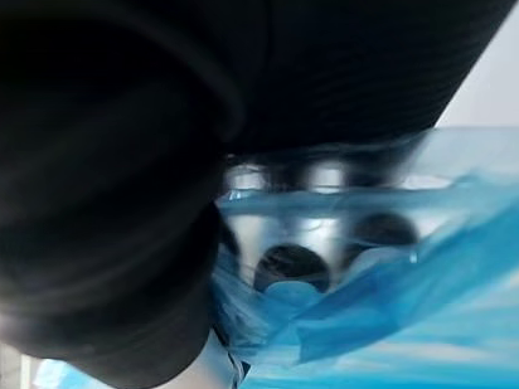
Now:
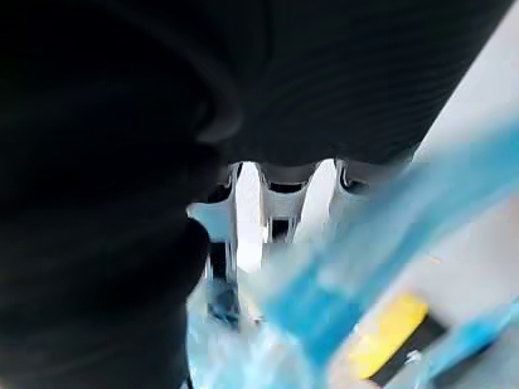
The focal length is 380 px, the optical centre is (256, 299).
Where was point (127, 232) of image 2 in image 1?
on the gripper
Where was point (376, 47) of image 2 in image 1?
on the gripper
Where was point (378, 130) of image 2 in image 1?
on the gripper
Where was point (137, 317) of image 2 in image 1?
on the gripper
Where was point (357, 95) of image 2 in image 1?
on the gripper
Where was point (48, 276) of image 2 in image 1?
on the gripper
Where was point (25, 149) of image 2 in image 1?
on the gripper
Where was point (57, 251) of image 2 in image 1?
on the gripper
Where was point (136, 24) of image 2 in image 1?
on the gripper
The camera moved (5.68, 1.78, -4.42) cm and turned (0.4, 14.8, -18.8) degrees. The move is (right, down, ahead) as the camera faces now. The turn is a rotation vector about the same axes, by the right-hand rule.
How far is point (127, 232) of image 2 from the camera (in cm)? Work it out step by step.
Same point in image 1: it moves with the camera, so can't triangulate
Depth by eye ≈ 5.4 cm
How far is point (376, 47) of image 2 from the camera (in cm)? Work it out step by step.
Same point in image 1: it moves with the camera, so can't triangulate
Depth by eye ≈ 5.4 cm
